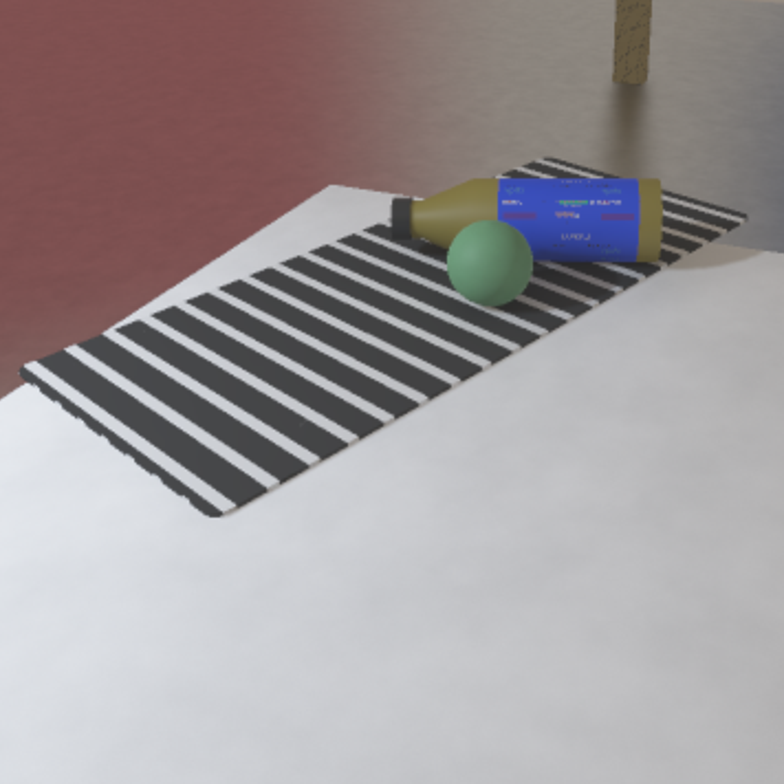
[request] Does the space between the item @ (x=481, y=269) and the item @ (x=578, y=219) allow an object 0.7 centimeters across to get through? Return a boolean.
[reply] True
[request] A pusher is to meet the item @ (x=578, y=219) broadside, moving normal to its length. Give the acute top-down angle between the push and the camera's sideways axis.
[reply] 80 degrees
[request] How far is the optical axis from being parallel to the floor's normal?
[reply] 58 degrees
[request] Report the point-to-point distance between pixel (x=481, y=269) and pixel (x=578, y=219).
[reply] 9.1 centimeters
